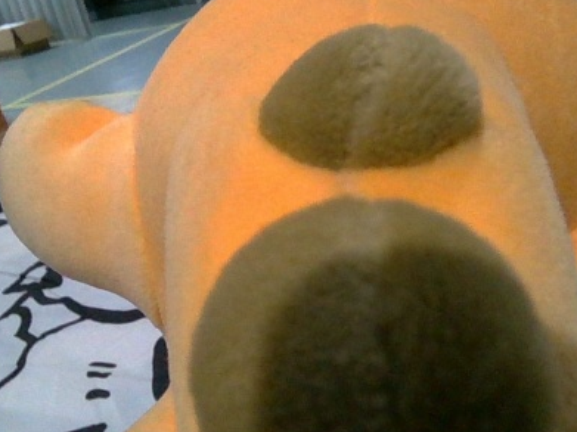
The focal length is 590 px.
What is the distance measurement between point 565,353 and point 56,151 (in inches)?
4.27

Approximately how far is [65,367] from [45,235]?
30.6 centimetres

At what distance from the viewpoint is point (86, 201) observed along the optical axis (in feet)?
0.400

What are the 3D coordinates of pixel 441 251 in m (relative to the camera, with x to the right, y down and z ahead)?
(0.019, 0.004, 0.073)

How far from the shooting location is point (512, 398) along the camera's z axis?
0.227 feet

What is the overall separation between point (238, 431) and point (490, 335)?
0.109ft

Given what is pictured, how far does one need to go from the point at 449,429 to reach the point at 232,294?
3.2 cm

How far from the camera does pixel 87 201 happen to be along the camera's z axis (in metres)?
0.122

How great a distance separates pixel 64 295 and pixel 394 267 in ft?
1.529

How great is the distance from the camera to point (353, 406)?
6.8 centimetres

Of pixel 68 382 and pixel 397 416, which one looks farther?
pixel 68 382

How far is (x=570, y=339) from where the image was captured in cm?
7.5

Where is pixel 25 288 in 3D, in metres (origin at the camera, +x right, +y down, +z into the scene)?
(-0.230, 0.063, 0.512)

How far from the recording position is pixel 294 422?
0.070 m

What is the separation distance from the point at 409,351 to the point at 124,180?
70mm

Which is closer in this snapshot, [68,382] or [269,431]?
[269,431]

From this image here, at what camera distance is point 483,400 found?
0.069 m

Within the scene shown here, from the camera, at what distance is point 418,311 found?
0.070 m

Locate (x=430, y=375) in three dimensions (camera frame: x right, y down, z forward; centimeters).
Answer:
(1.7, 1.9, 6.9)

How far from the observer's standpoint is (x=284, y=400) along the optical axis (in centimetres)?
7.1
